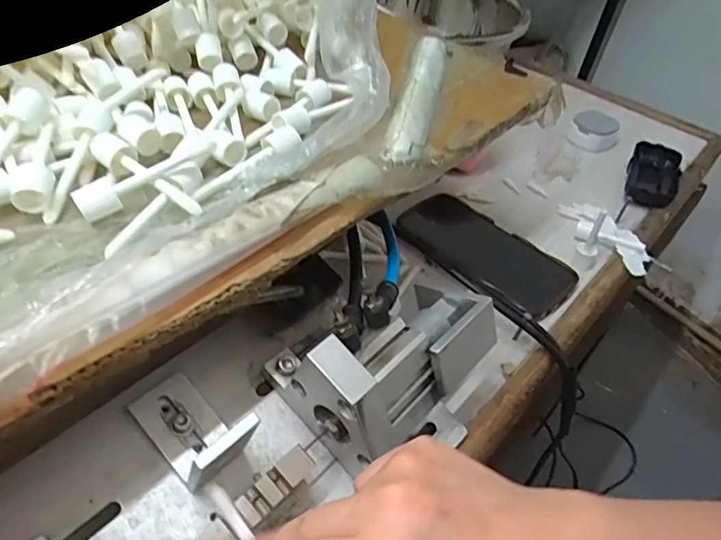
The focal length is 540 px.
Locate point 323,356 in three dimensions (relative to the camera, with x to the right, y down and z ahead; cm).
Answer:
(-2.0, 4.6, 28.7)

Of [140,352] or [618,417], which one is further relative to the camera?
[618,417]

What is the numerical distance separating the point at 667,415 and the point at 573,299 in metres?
0.996

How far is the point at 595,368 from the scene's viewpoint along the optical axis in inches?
53.73

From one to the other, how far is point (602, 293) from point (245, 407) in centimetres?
33.7

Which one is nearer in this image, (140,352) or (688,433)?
(140,352)

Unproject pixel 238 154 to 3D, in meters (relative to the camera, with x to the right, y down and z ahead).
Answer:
(-0.078, -0.074, 0.346)

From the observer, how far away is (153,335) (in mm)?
248

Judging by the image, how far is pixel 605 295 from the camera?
494 millimetres

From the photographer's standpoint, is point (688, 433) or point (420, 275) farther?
point (688, 433)

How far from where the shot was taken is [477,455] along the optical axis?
0.371 meters

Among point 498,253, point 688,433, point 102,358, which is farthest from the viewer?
point 688,433

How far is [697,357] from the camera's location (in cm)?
144.2

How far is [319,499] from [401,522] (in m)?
0.135

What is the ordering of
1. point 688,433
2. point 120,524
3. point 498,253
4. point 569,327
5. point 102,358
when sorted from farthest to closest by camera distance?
point 688,433 → point 498,253 → point 569,327 → point 120,524 → point 102,358

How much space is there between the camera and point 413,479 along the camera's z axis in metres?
0.209

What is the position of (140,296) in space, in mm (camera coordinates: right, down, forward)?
(-99, 12, 246)

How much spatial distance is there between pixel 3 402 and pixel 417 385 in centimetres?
20.9

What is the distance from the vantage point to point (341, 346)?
293 mm

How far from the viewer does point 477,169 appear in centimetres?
62.7

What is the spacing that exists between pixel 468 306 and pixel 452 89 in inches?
7.08

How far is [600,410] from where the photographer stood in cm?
128.0

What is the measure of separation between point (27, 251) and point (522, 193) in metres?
0.496
